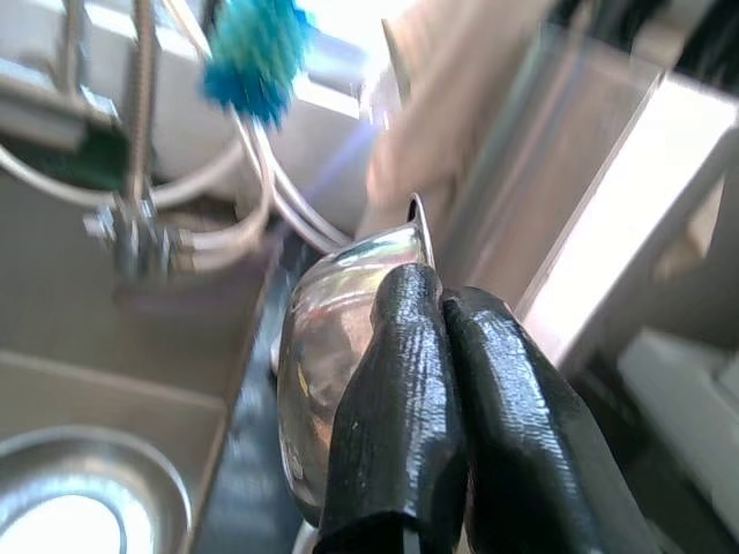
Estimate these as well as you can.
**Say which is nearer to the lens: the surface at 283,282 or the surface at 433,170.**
The surface at 433,170

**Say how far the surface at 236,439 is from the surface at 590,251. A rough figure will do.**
22 centimeters

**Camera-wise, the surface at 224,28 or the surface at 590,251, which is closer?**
The surface at 590,251

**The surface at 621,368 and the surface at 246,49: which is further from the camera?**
The surface at 621,368

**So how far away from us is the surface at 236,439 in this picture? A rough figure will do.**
25 centimeters

